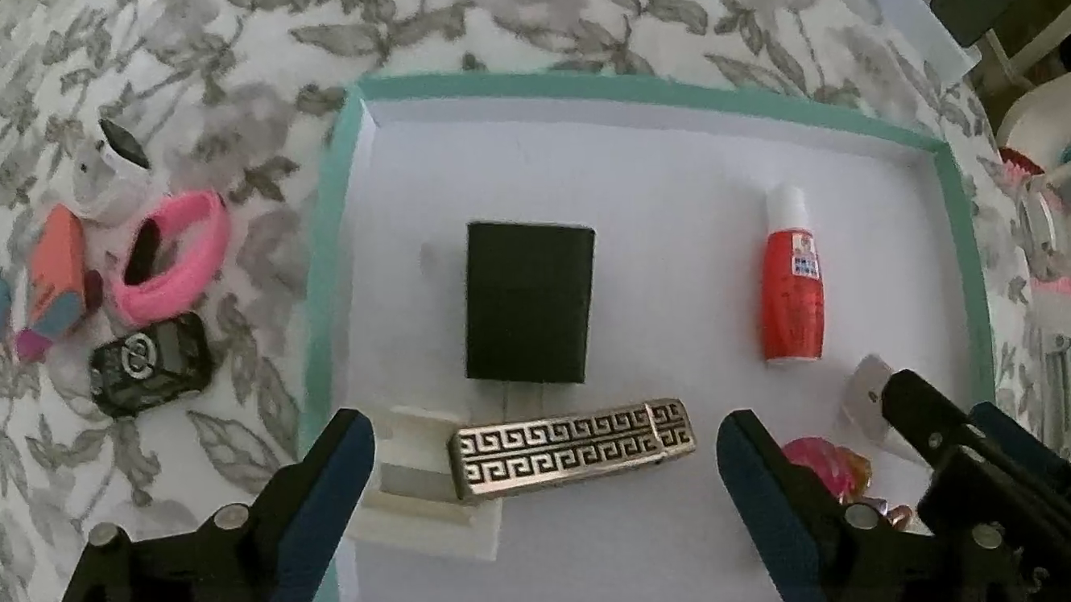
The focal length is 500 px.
- To move the view from the black toy car over to the gold patterned bar, should the frame pan left or right?
- right
- Would sliding the gold patterned bar a little rightward in the image bring it nearer to the black toy car?
- no
